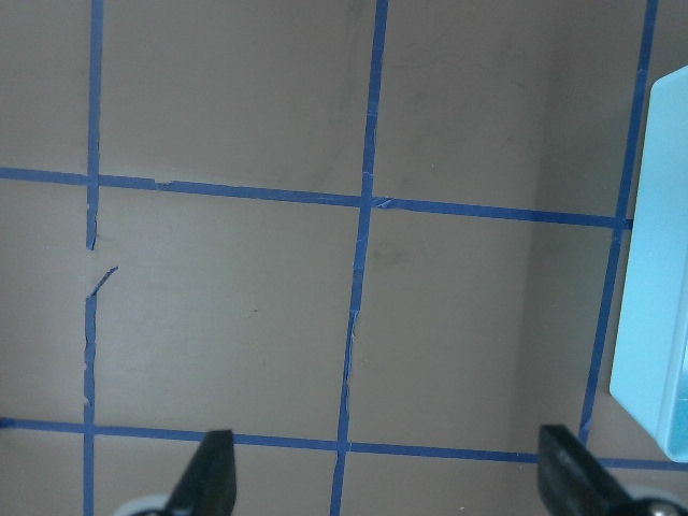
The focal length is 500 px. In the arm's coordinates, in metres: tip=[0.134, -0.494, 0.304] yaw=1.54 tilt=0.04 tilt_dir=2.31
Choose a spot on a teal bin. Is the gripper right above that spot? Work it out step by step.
Teal bin: at (650, 359)
Where the gripper would land: (351, 291)
Offset right in the picture ≈ 0.253 m
Offset up in the picture ≈ -0.055 m
Picture right, in the arm's axes = (cos(yaw), sin(yaw)) = (cos(1.54), sin(1.54)) = (0.031, 1.000)
Picture up, in the arm's axes = (-sin(yaw), cos(yaw)) = (-1.000, 0.031)
Move = offset right * picture right + offset up * picture up = 0.253 * (0.031, 1.000) + (-0.055) * (-1.000, 0.031) = (0.063, 0.251) m
Target = tip + move = (0.134, -0.494) + (0.063, 0.251) = (0.197, -0.243) m
Distance to move = sqrt(0.063^2 + 0.251^2) = 0.259 m
Lined up (within 0.02 m)? 0.259 >= 0.02, so no
